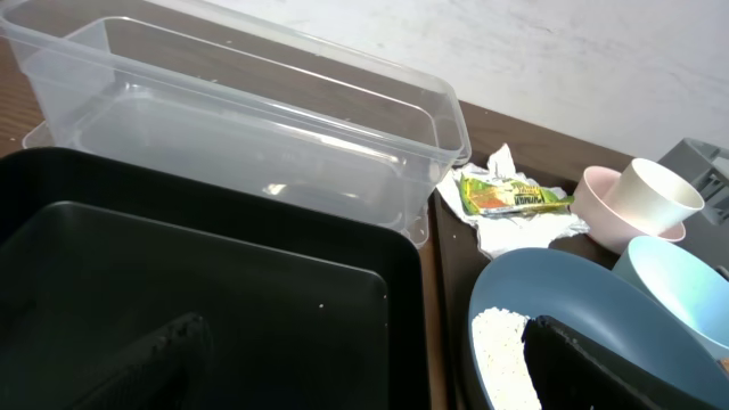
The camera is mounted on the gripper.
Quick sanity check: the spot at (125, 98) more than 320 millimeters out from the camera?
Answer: no
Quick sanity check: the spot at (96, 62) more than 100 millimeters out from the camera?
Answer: yes
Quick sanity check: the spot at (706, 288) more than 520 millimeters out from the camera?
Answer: no
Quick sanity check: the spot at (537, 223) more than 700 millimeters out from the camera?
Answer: no
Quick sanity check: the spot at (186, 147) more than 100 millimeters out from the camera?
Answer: yes
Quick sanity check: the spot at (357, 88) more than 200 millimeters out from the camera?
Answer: yes
